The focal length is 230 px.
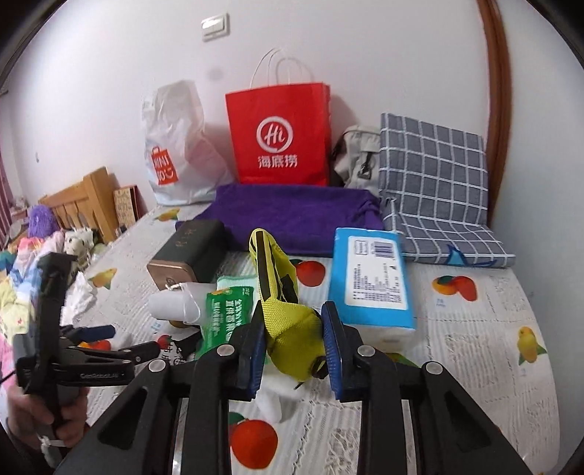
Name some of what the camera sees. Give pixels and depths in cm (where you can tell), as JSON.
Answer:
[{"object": "checked cushion", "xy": [435, 183], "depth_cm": 38.6}, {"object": "white Miniso bag", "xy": [177, 153], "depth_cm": 45.5}, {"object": "yellow zip pouch", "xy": [288, 312]}, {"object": "folded purple towel", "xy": [299, 216], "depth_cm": 45.5}, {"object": "blue tissue pack", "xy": [373, 279], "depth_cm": 22.7}, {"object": "grey bag", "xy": [356, 157], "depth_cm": 48.3}]

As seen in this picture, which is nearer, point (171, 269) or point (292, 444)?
point (292, 444)

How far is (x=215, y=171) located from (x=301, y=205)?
0.779 feet

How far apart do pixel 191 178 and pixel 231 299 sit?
1.304 ft

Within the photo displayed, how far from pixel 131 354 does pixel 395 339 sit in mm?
249

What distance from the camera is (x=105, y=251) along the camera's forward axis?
419 millimetres

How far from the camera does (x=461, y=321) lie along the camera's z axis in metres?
0.221

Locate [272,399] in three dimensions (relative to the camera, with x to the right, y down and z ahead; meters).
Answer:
(-0.019, 0.155, 0.178)

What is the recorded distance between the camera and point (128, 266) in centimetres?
36.5

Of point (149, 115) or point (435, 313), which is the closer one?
point (435, 313)

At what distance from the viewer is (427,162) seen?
1.251 feet

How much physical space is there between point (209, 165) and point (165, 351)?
0.438 meters

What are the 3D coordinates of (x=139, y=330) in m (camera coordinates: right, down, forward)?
(-0.213, 0.126, 0.244)

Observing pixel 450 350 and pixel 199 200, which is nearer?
pixel 450 350

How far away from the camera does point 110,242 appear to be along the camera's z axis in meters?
0.806

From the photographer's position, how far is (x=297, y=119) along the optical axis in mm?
449

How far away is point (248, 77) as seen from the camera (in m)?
0.510

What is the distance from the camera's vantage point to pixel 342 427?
0.148m
